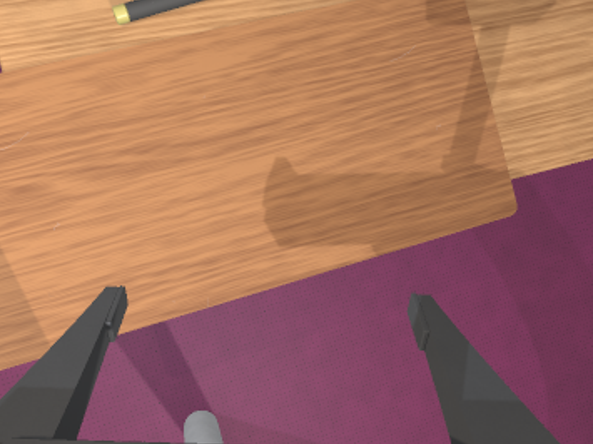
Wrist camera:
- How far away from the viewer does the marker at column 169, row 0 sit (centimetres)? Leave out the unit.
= 42
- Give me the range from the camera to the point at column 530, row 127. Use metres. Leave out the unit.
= 0.51
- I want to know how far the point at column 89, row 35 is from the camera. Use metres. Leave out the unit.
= 0.41
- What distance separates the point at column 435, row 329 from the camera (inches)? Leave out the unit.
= 7
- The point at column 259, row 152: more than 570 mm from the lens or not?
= No.
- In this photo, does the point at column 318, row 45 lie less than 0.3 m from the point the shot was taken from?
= No.
